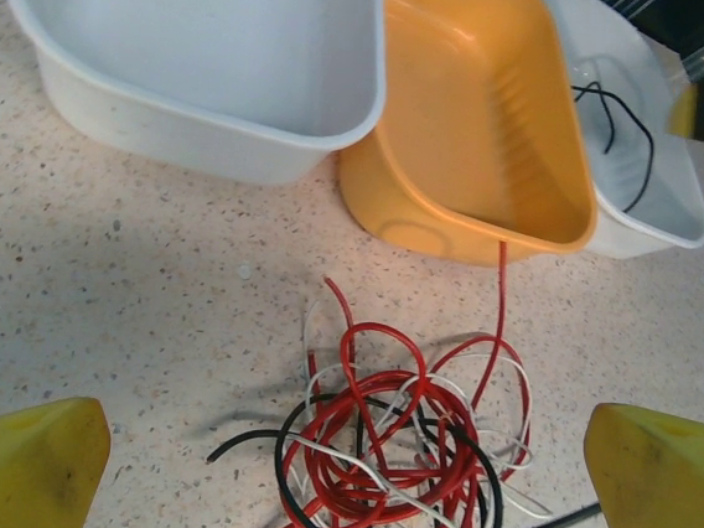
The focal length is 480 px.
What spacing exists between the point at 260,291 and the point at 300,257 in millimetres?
32

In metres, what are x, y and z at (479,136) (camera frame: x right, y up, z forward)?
(0.098, 0.099, 0.374)

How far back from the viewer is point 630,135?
466 mm

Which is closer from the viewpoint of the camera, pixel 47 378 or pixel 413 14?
pixel 47 378

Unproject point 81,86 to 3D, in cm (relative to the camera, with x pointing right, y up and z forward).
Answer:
(-10.3, 6.8, 17.8)

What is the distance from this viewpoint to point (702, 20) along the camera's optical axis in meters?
0.659

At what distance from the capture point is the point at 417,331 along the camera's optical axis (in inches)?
11.32

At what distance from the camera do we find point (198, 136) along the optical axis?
203mm

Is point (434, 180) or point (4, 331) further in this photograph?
point (434, 180)

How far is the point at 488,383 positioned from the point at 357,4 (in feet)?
0.796

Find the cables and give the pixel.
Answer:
(357, 456)

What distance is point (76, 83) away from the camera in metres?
0.178

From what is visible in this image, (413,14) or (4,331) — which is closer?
(4,331)

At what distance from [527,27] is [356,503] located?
14.34 inches

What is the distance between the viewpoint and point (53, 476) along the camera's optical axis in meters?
0.078

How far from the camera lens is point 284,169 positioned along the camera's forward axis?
0.235 meters

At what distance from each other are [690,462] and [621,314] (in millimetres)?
375

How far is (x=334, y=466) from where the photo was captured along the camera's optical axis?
20.1 cm
